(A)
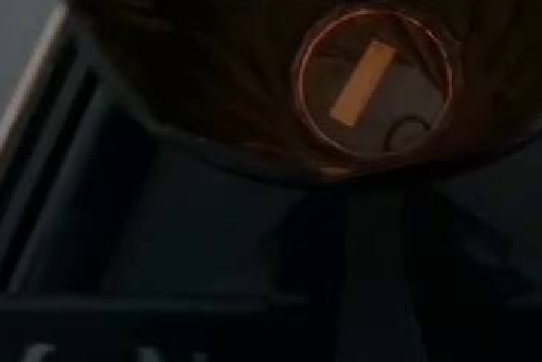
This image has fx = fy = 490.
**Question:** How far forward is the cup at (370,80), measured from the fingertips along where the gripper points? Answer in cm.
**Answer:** around 5.6 cm

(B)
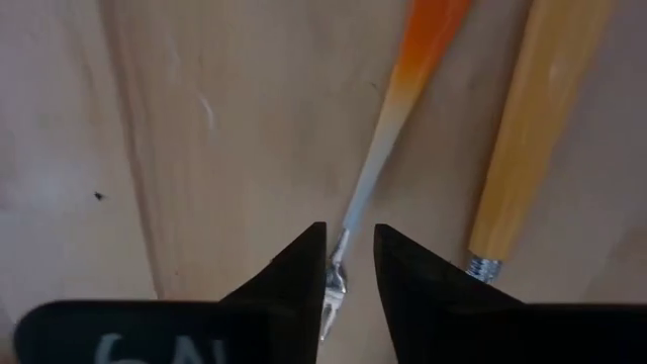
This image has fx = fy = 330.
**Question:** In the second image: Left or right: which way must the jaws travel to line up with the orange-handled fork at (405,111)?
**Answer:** right

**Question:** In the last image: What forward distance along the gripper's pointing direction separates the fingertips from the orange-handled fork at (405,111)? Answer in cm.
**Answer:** around 1.2 cm

